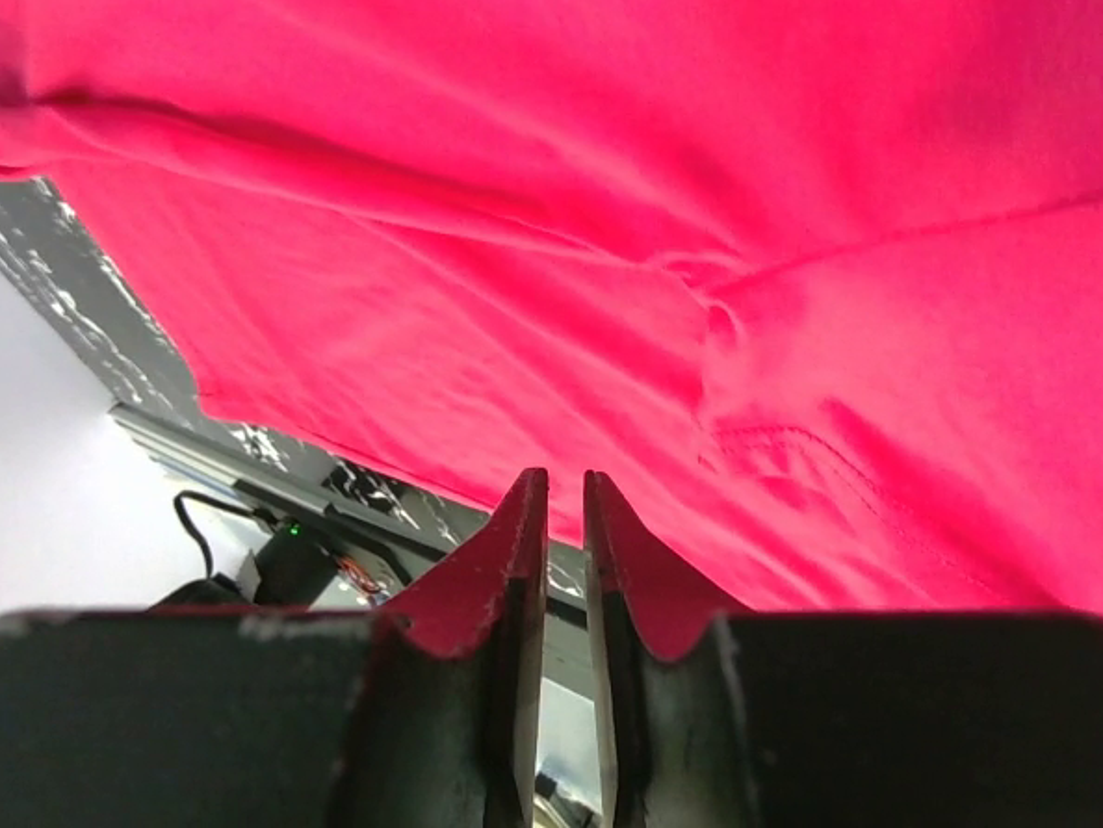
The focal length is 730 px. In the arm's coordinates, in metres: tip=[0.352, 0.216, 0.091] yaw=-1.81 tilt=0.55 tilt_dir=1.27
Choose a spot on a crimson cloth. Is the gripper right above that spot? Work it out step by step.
Crimson cloth: at (769, 232)
Going straight down, the gripper lands at: (705, 293)
Gap right in the image ≈ 0.012 m
Gap up in the image ≈ 0.022 m
Image right, in the arm's axes = (cos(yaw), sin(yaw)) = (cos(-1.81), sin(-1.81)) = (-0.237, -0.972)
Image up, in the arm's axes = (-sin(yaw), cos(yaw)) = (0.972, -0.237)
Move = gap right × image right + gap up × image up = 0.012 × (-0.237, -0.972) + 0.022 × (0.972, -0.237) = (0.019, -0.017) m
Target = tip + move = (0.352, 0.216) + (0.019, -0.017) = (0.371, 0.199) m
Distance to move = √(0.019² + (-0.017)²) = 0.025 m
Lined up (within 0.02 m)? 0.025 ≥ 0.02, so no
